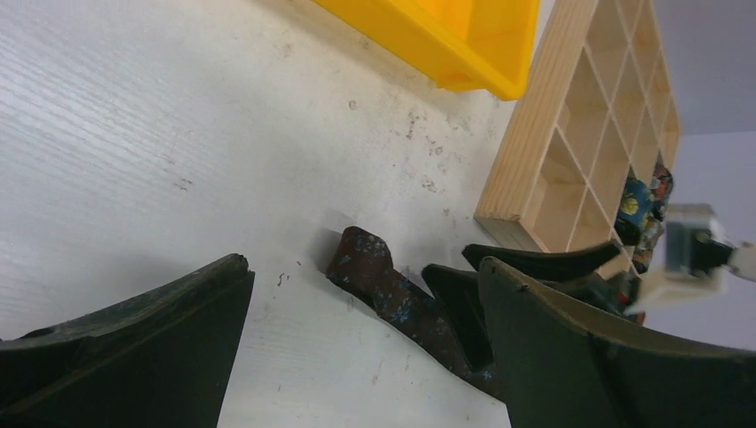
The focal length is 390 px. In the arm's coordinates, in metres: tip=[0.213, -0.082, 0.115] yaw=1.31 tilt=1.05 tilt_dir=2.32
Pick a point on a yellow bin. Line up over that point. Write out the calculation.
Yellow bin: pixel (473, 24)
Where the gripper would land: (244, 238)
Offset right in the picture ≈ 0.201 m
Offset up in the picture ≈ 0.177 m
Picture right, in the arm's axes = (cos(yaw), sin(yaw)) = (cos(1.31), sin(1.31)) = (0.258, 0.966)
Picture up, in the arm's axes = (-sin(yaw), cos(yaw)) = (-0.966, 0.258)
Move = offset right × picture right + offset up × picture up = 0.201 × (0.258, 0.966) + 0.177 × (-0.966, 0.258) = (-0.119, 0.240) m
Goal = tip + move = (0.213, -0.082) + (-0.119, 0.240) = (0.094, 0.158) m
Distance to move = √((-0.119)² + 0.240²) = 0.268 m
Lined up before the move (within 0.02 m)? 0.268 ≥ 0.02, so no
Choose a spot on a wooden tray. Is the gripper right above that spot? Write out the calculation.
Wooden tray: pixel (594, 125)
Where the gripper would land: (244, 238)
Offset right in the picture ≈ 0.422 m
Offset up in the picture ≈ 0.113 m
Picture right, in the arm's axes = (cos(yaw), sin(yaw)) = (cos(1.31), sin(1.31)) = (0.258, 0.966)
Picture up, in the arm's axes = (-sin(yaw), cos(yaw)) = (-0.966, 0.258)
Move = offset right × picture right + offset up × picture up = 0.422 × (0.258, 0.966) + 0.113 × (-0.966, 0.258) = (0.000, 0.437) m
Goal = tip + move = (0.213, -0.082) + (0.000, 0.437) = (0.213, 0.355) m
Distance to move = √(0.000² + 0.437²) = 0.437 m
Lined up (within 0.02 m)? 0.437 ≥ 0.02, so no
